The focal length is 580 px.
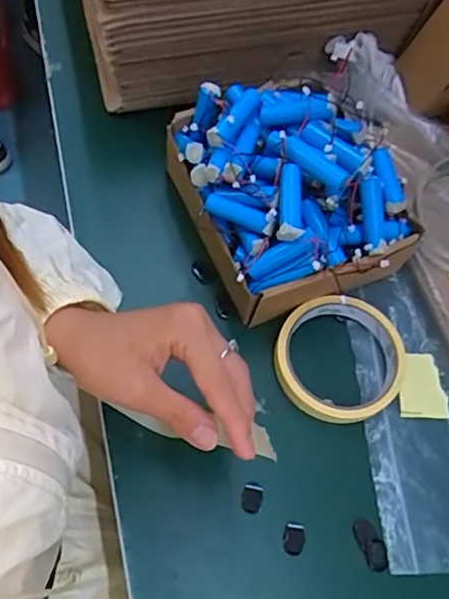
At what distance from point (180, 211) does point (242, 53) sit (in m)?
0.14

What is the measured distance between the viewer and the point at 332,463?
15.79 inches

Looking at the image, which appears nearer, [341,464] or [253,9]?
[341,464]

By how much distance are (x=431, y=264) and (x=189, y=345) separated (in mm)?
247

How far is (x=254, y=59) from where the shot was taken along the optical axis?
49.8cm

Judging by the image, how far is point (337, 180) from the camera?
37.5 centimetres

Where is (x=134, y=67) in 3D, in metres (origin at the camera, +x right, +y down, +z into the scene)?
(-0.072, -0.182, 0.467)

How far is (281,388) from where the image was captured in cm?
41.9

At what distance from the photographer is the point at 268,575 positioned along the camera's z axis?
1.201ft

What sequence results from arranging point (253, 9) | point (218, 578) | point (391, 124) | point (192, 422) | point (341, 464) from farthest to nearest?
point (391, 124), point (253, 9), point (341, 464), point (218, 578), point (192, 422)

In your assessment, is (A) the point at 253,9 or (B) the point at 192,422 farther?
(A) the point at 253,9

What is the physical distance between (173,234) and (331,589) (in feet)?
0.93

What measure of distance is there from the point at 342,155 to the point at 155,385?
206 millimetres

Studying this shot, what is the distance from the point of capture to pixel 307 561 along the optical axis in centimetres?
37.1

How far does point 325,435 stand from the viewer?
41.1 cm

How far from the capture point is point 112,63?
458 mm

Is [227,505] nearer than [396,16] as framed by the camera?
Yes

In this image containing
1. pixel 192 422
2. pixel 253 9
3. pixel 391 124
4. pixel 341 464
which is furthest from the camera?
pixel 391 124

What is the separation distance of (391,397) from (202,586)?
0.595 ft

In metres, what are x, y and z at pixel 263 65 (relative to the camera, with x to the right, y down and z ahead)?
(0.032, -0.196, 0.504)

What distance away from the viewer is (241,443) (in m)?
0.29

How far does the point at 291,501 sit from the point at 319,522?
0.02 metres

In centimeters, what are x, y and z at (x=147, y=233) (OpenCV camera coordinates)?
(-6.4, -5.3, 47.4)
